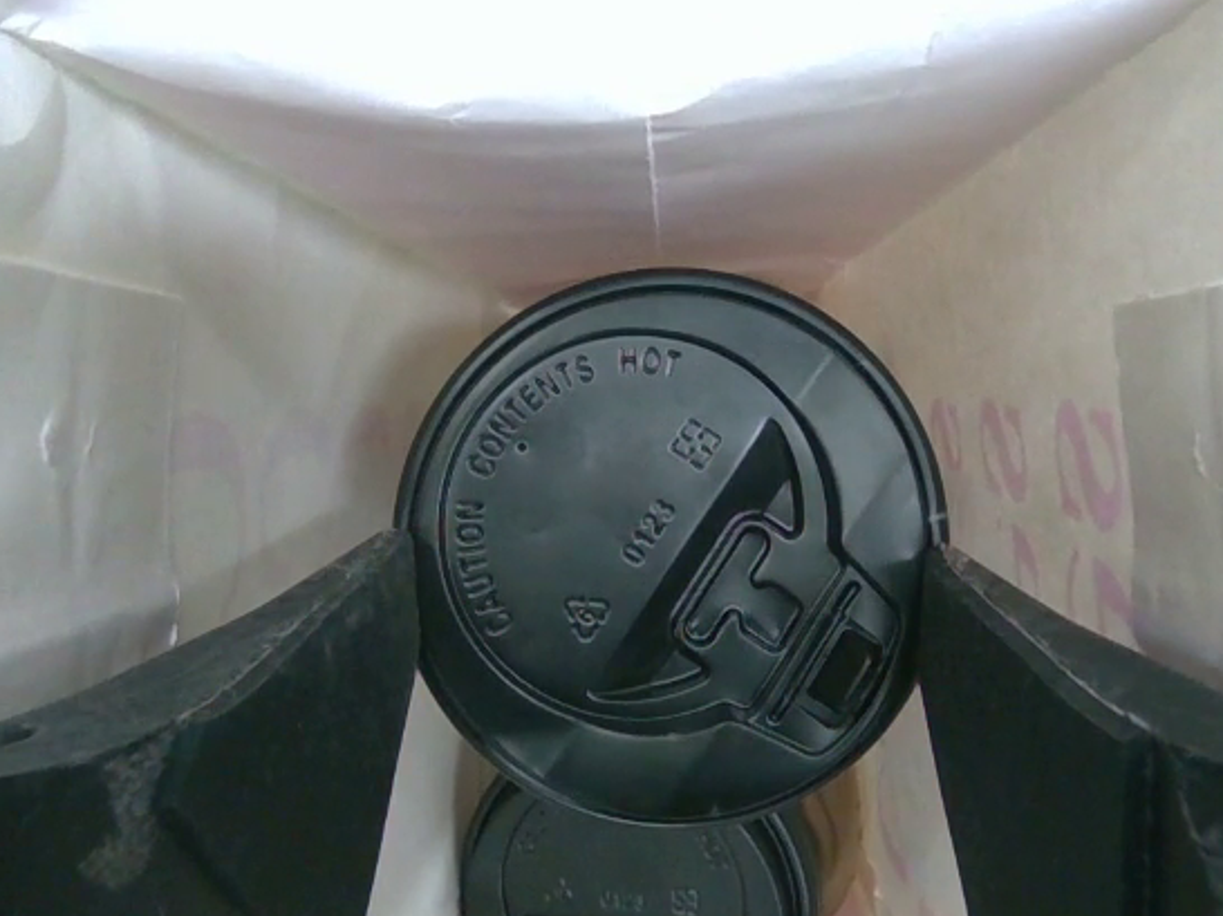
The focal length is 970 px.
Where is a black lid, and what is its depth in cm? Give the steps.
Pixel: (668, 507)
Edge pixels: (607, 813), (725, 275)
Apparent size = √((725 − 607)² + (813 − 275)²) = 551 px
Physical size ≈ 8.1 cm
Depth = focal length × physical size ÷ apparent size = 970 × 8.1 ÷ 551 = 14.3 cm
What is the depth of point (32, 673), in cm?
11.9
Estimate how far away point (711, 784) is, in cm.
14.0
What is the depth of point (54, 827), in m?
0.061
